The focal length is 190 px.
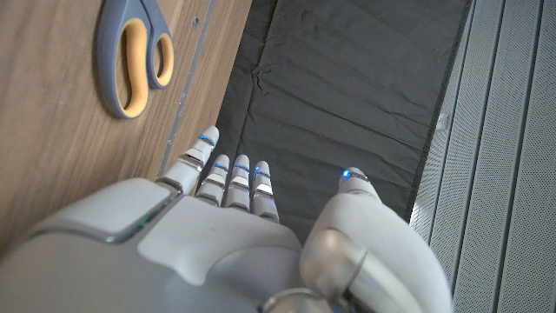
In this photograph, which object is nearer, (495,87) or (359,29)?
(359,29)

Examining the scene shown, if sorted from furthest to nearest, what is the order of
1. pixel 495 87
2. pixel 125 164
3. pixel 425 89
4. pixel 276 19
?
pixel 495 87 > pixel 425 89 > pixel 276 19 > pixel 125 164

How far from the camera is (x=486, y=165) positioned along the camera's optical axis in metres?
1.22

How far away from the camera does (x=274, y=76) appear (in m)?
0.67

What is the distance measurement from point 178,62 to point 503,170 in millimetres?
1726

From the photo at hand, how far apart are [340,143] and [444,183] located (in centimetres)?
123.7

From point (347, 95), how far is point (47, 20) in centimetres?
78.2

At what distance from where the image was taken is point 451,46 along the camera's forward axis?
82.3cm

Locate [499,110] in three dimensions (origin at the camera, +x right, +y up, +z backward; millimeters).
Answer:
(1444, 299, -1237)

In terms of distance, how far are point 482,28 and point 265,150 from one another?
2.00m

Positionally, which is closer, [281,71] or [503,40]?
[281,71]

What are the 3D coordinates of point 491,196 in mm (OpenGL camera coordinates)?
(1297, -192, -1150)

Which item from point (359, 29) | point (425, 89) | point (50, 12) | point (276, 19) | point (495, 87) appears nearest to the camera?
point (50, 12)

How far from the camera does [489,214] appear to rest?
113.1 cm

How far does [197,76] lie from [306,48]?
0.53m

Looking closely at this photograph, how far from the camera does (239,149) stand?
2.076 ft

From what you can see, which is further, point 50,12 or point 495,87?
point 495,87

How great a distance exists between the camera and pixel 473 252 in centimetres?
114.0

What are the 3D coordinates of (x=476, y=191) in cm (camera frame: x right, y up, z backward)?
(128.9, -18.0, -122.6)

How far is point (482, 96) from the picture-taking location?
53.01 inches

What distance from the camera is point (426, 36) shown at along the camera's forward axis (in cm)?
80.3

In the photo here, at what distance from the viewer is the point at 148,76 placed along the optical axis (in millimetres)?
169
